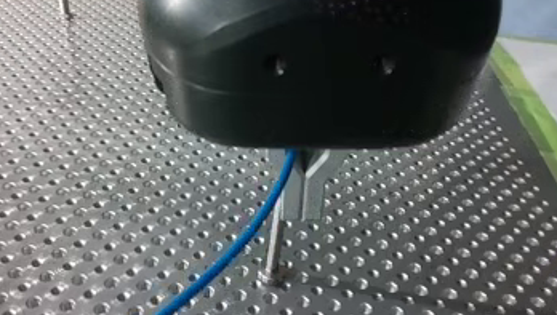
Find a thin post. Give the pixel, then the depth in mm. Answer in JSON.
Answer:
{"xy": [271, 253], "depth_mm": 305}

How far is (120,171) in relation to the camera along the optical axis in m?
0.391

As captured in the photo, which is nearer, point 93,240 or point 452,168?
point 93,240

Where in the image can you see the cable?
(242,243)

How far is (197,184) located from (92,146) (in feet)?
0.340

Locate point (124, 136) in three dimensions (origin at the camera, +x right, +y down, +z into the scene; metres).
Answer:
(-0.137, -0.018, 0.431)

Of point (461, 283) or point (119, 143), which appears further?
point (119, 143)

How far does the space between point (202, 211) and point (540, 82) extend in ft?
1.647

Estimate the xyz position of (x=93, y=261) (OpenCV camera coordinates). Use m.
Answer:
(-0.121, 0.068, 0.312)

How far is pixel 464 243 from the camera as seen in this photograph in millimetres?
368

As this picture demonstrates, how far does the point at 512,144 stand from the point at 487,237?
16.0 cm

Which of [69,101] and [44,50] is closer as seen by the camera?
[69,101]

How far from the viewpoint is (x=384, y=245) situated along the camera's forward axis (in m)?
0.360

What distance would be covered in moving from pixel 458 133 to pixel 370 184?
14.6 cm

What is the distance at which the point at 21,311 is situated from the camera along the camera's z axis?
0.905 feet

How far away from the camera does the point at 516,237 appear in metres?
0.381

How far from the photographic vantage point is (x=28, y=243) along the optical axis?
0.318 meters

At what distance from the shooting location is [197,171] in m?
0.403

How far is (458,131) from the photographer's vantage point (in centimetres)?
50.7
